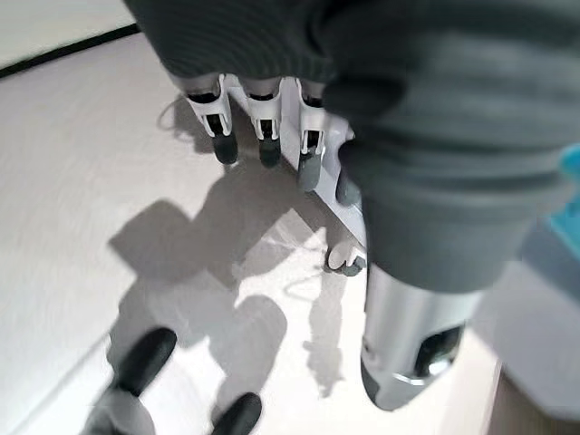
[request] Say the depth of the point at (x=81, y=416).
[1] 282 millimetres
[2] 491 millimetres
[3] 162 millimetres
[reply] 2
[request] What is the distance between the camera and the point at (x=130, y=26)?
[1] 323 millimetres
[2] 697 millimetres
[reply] 2
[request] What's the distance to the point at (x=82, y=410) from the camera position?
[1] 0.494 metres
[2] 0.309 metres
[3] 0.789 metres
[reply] 1
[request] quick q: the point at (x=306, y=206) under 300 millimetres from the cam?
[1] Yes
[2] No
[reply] 2
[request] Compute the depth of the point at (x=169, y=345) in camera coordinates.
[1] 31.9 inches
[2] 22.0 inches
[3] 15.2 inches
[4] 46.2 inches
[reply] 2
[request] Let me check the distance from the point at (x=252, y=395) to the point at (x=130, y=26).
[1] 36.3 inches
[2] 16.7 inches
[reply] 1
